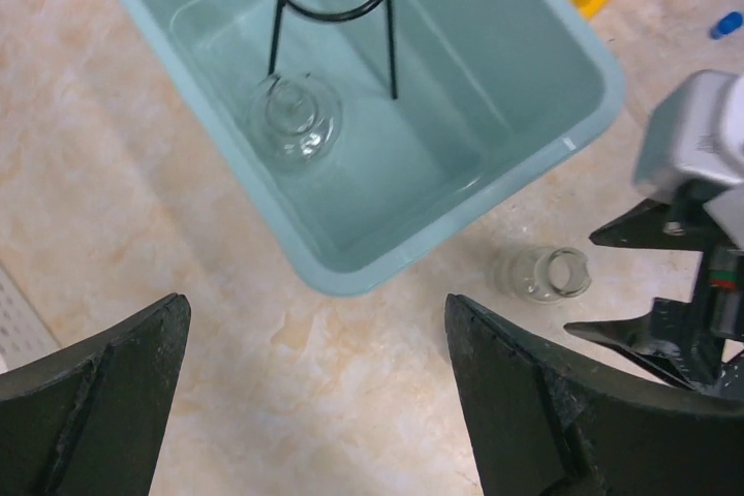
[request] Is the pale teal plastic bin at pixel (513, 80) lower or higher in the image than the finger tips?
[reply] higher
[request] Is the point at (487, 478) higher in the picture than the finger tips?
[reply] no
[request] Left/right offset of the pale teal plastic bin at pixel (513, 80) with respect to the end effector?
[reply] right 15 centimetres
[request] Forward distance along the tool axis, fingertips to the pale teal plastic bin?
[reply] 22 centimetres
